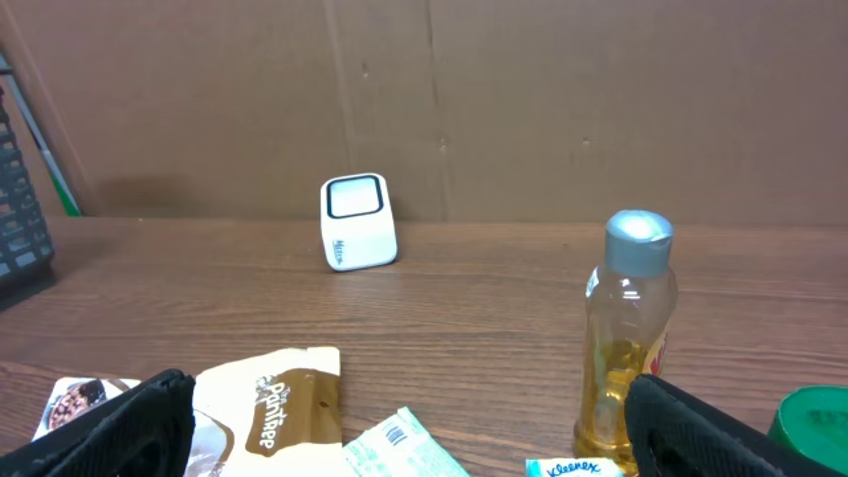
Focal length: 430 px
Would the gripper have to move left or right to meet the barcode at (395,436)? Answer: left
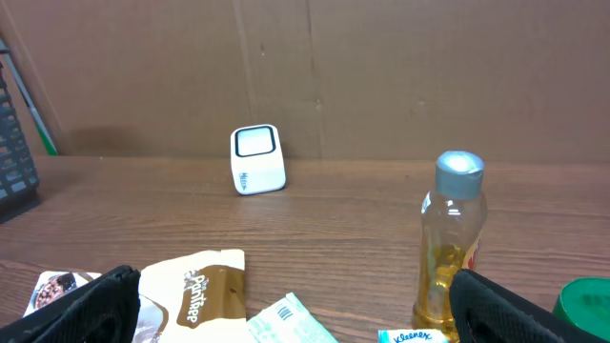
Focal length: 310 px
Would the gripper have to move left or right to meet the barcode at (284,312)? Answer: left
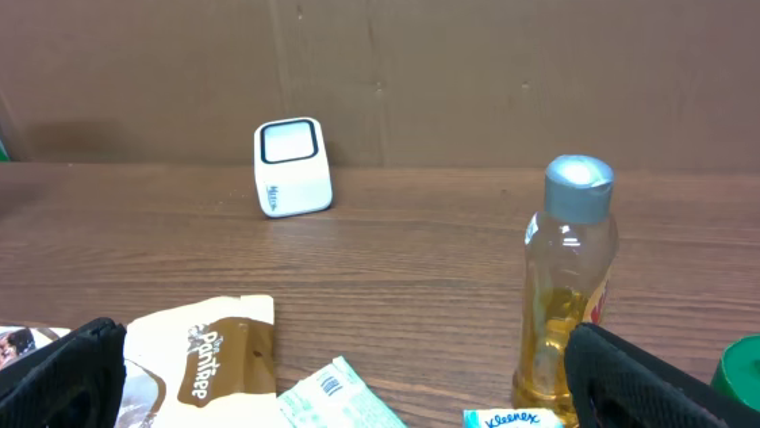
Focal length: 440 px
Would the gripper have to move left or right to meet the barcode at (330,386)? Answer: left
